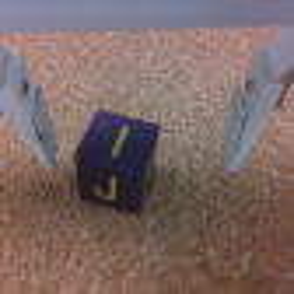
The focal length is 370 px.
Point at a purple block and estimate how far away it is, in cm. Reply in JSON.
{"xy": [124, 159], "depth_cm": 16.2}
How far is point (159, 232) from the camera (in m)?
0.19
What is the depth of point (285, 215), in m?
0.20
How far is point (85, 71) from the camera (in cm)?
26.7
